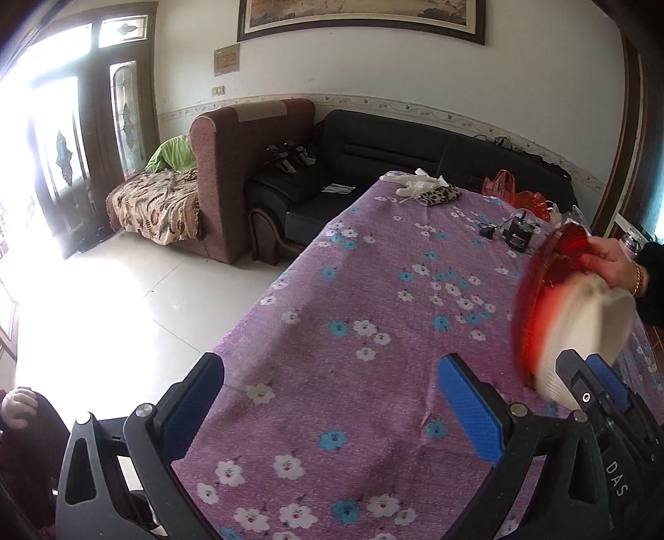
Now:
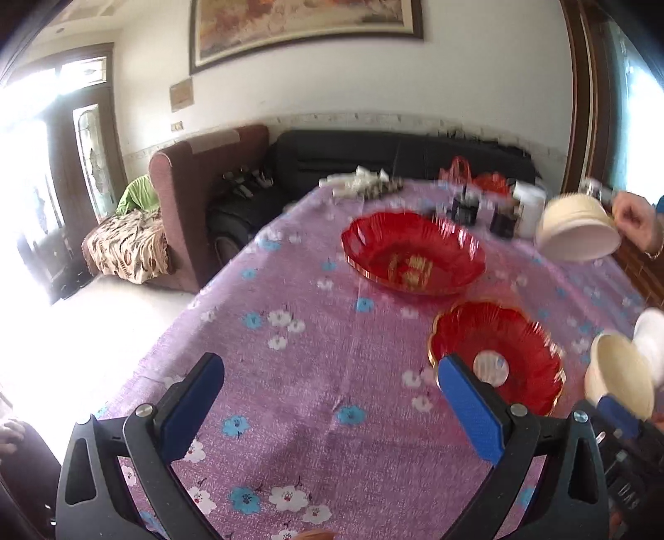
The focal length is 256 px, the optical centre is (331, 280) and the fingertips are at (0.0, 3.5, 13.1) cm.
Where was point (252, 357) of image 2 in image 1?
[342, 367]
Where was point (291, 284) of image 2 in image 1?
[372, 292]
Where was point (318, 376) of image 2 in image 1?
[407, 391]
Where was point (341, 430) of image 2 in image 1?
[431, 444]
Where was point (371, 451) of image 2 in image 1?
[451, 461]
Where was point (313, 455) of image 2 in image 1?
[405, 466]
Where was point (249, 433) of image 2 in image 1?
[347, 447]
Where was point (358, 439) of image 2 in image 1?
[442, 452]
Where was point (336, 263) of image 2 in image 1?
[412, 274]
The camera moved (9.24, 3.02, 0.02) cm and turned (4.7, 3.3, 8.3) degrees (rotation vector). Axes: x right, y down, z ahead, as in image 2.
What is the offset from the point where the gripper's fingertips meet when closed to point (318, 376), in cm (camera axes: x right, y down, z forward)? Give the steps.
Match in image 1: (407, 391)
Lens distortion: too large to triangulate
Depth by eye ≈ 22.6 cm
Right of the camera ≈ -1.2 cm
Down from the camera ≈ 8.9 cm
Offset = (right, down, depth) - fingertips = (-1.2, 8.9, 22.6) - (0.0, 3.5, 13.1) = (-1.2, 5.4, 9.5) cm
Would the fingertips close on that exact spot? no
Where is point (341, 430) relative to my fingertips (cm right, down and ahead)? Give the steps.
Match in image 1: (431, 444)
Lens distortion: too large to triangulate
Depth by eye ≈ 18.0 cm
Right of the camera ≈ 0.8 cm
Down from the camera ≈ 12.1 cm
Offset = (right, down, depth) - fingertips = (0.8, 12.1, 18.0) - (0.0, 3.5, 13.1) = (0.8, 8.6, 4.9) cm
Would the fingertips close on that exact spot? no
